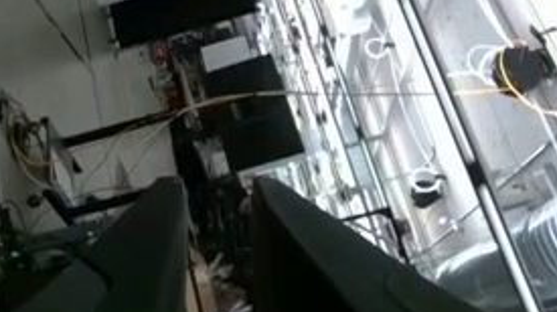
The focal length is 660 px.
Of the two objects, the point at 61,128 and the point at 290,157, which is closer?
the point at 290,157

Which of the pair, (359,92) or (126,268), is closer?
(126,268)

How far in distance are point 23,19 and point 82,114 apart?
0.953 m

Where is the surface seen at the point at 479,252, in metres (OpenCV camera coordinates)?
(1.313, 0.633, 4.838)

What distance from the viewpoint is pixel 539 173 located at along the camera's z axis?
4416mm

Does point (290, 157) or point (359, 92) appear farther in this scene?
point (359, 92)

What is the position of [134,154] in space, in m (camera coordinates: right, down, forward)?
(-1.054, -0.004, 4.741)

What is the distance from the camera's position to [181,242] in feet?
0.286

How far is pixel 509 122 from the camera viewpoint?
15.252ft

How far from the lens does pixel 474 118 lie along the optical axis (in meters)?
5.037

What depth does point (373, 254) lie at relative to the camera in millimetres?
80

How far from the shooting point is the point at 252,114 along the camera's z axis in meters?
3.551

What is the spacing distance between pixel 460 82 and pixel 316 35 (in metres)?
1.316

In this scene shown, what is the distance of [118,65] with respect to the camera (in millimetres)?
6021

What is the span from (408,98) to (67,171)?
2.918m

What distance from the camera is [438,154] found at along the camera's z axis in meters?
5.496

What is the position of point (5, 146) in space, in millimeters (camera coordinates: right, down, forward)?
(-1496, -40, 3430)

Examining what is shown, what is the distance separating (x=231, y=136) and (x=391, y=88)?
2.536 meters

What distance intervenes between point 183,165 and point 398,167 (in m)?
2.653

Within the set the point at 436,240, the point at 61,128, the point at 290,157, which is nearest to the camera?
the point at 290,157

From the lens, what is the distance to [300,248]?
0.271 feet

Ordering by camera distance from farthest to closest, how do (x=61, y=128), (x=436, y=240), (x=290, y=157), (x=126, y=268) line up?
(x=436, y=240) → (x=61, y=128) → (x=290, y=157) → (x=126, y=268)

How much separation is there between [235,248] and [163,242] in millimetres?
3443
